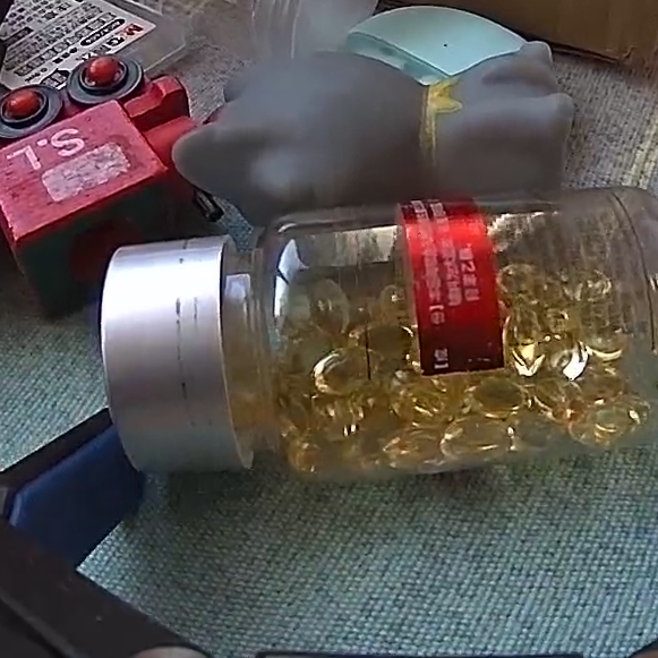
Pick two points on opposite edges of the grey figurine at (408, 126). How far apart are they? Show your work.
Real size: about 7.5 cm
Opposite edges: (172, 152), (574, 108)
Apparent size = sqrt((574 - 172)^2 + (152 - 108)^2) = 404 px
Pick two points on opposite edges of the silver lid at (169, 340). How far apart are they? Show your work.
Real size: about 3.6 cm
Opposite edges: (159, 244), (183, 470)
Apparent size = sqrt((183 - 159)^2 + (470 - 244)^2) = 227 px
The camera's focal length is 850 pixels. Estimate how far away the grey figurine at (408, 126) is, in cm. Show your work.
Depth = focal length * real size / apparent size = 850 * 7.5 / 404 = 15.8 cm
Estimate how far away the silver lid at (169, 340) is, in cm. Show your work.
Depth = focal length * real size / apparent size = 850 * 3.6 / 227 = 13.5 cm
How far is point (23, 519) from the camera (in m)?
0.09
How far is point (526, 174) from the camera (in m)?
0.16
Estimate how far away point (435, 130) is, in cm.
16.0
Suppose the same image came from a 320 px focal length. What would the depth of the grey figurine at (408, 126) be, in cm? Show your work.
Depth = focal length * real size / apparent size = 320 * 7.5 / 404 = 5.9 cm
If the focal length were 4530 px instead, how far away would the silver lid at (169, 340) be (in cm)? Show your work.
Depth = focal length * real size / apparent size = 4530 * 3.6 / 227 = 71.8 cm
